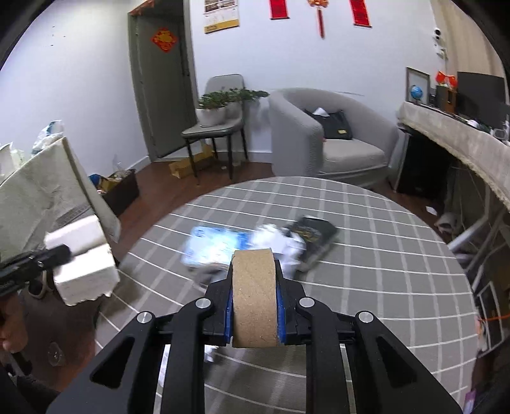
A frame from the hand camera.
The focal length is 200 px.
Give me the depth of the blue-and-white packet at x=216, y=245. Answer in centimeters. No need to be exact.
22
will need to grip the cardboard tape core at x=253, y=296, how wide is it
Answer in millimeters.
20
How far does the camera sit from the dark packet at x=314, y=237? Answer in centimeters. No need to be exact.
21
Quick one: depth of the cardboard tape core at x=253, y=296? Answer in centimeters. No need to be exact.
9
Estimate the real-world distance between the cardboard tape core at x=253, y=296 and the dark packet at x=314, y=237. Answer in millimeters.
144
